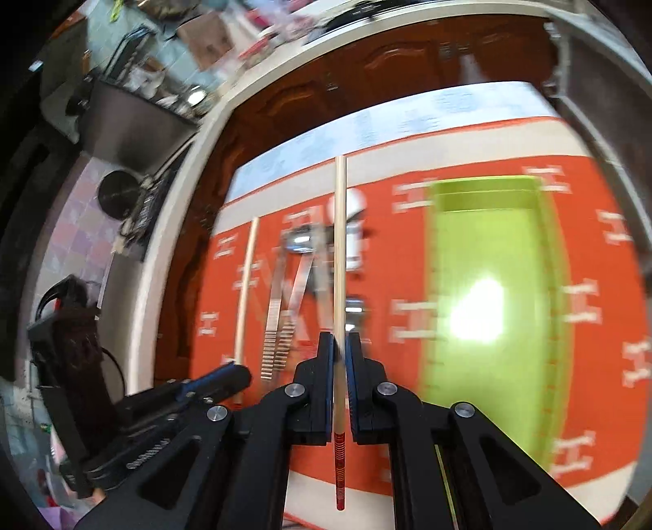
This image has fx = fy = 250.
### In terms of distance from the camera, does the point at (355, 324) exceed the point at (238, 255)? Reply YES or NO.
NO

### how far away is the point at (268, 436) from the camera in this shot
(Unit: mm) A rough figure will do.
59 millimetres

### distance camera the point at (282, 186)
(Unit: mm) A rough figure will do.
422 millimetres

### I need to know: is the point at (462, 144) nearer the camera than the point at (199, 366) is? Reply YES or NO.
YES

### Between the point at (282, 186) and the point at (355, 324), how far is it (mm)? A rough figure will do.
295 millimetres

### Checking: how far is the point at (445, 136) from my camera right now (mm)? A rough figure will do.
289 millimetres

